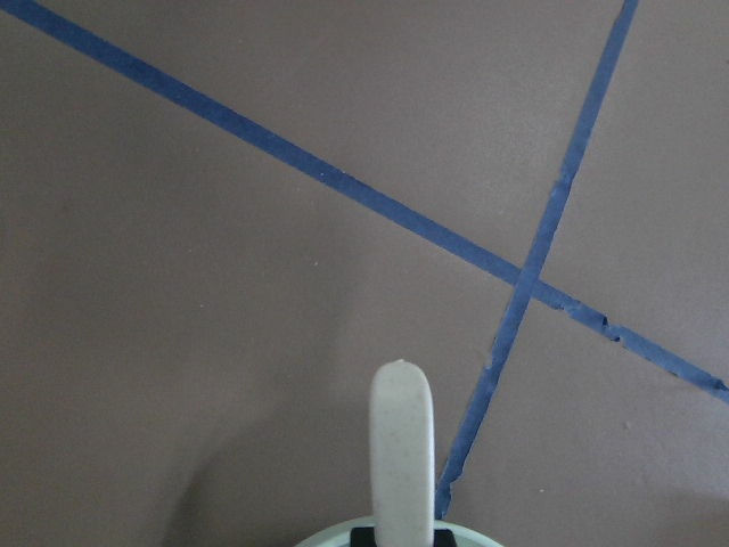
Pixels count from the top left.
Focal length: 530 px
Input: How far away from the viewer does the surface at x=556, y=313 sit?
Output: 26.7 cm
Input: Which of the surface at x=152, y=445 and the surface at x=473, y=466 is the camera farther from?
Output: the surface at x=473, y=466
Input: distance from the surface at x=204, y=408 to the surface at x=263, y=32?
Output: 17.0 cm
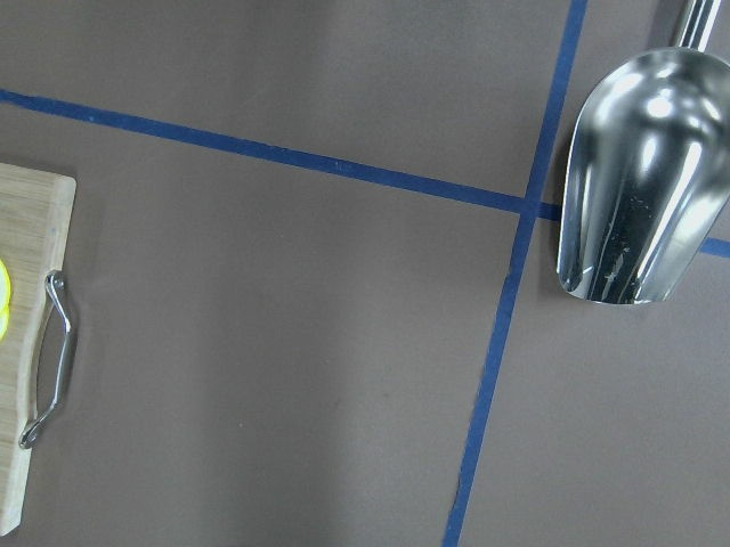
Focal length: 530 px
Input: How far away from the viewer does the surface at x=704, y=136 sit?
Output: 28.9 cm
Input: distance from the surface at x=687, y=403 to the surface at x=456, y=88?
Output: 24.9 cm
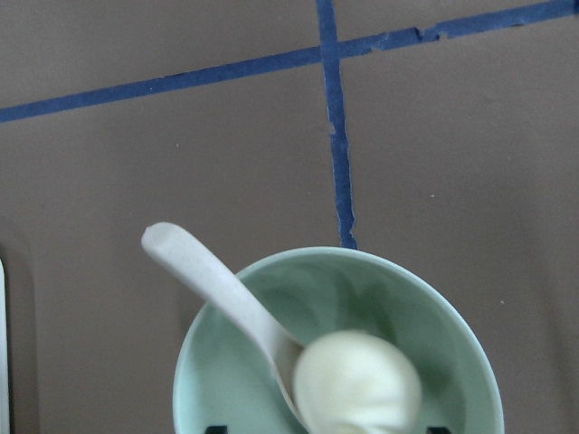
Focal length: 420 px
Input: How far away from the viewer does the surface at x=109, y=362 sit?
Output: 26.0 cm
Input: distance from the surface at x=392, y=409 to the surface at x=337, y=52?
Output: 18.5 cm
